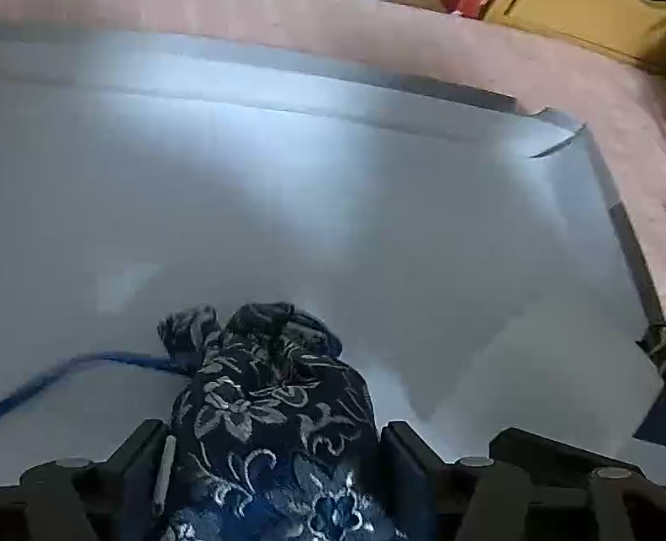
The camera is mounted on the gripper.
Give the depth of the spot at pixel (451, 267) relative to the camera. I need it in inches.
10 inches
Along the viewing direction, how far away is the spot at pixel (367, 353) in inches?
9 inches
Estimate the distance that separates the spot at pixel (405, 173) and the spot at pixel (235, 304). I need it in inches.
4 inches
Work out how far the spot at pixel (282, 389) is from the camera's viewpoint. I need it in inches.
6 inches
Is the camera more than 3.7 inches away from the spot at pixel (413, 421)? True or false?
true
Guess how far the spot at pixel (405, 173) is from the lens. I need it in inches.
11 inches
